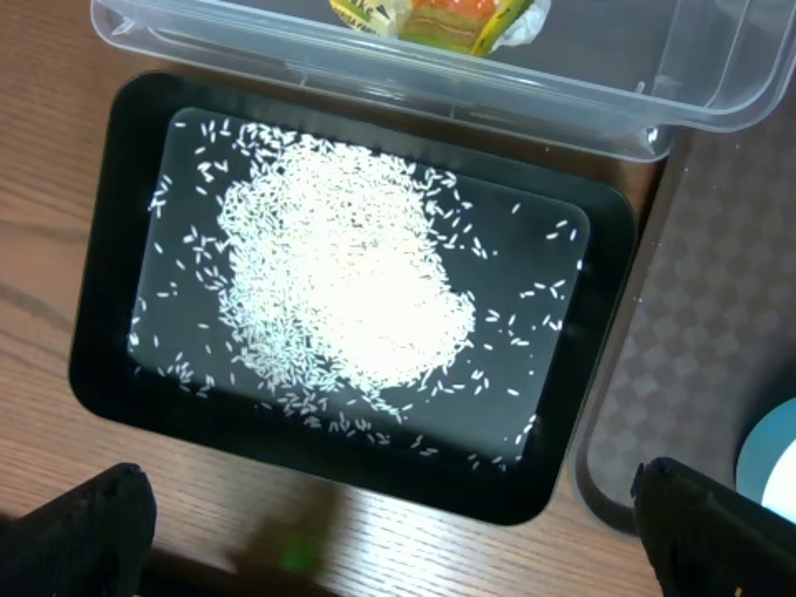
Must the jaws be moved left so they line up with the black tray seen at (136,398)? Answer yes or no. yes
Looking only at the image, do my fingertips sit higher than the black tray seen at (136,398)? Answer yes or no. No.
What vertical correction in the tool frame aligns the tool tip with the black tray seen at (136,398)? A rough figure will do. The gripper should go 13 centimeters down.
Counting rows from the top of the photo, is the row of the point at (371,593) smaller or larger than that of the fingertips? The row number is larger for the point at (371,593).
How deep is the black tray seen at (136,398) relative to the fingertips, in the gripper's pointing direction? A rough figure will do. About 19 centimeters along the axis.
